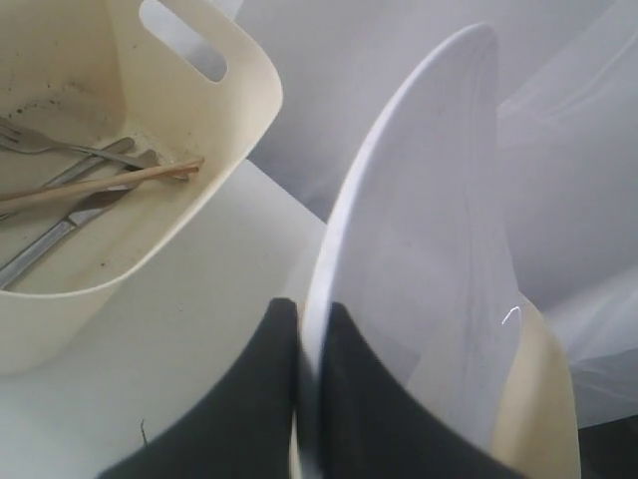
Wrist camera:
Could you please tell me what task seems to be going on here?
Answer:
The gripper seems to be sorting tableware into cream tubs.
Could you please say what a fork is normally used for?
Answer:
Picking up and eating food
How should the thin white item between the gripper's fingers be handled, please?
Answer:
Keep a firm but gentle grip on its edge so it doesn't slip or crack.
What's the depth to the spot at (50,240)?
Answer:
roughly 36.8 cm
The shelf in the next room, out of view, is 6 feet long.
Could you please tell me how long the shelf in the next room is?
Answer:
6 feet
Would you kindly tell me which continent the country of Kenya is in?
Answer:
Africa
how far away is the spot at pixel (307,219) from the spot at (50,240)
Answer:
roughly 25.0 cm
Quick one: depth of the steel fork at (40,140)?
Answer:
roughly 39.8 cm
How far does the spot at (101,184) lie from the point of view of this shot?
Answer:
roughly 40.6 cm
